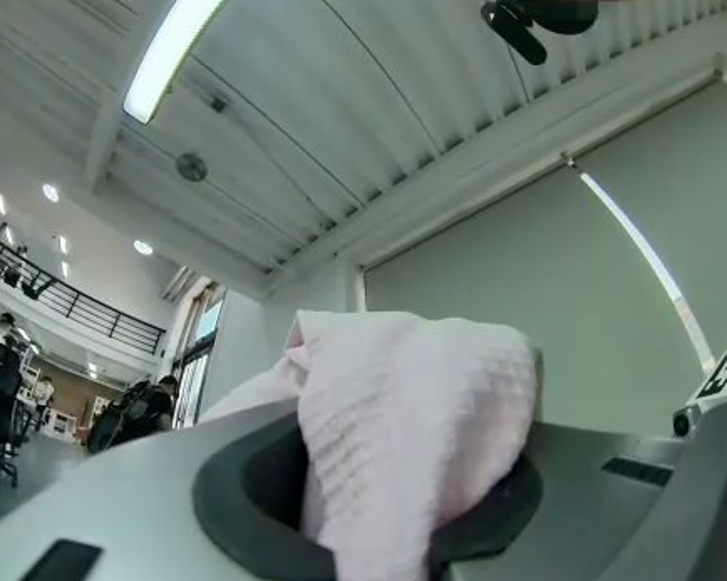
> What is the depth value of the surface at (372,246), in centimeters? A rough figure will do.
202 cm
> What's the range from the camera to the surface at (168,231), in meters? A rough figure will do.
1.93 m
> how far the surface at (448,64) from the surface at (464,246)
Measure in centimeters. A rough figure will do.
117 cm
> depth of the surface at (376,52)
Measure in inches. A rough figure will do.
42 in
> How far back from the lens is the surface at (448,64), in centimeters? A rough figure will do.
112 cm
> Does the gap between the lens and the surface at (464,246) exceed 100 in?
no
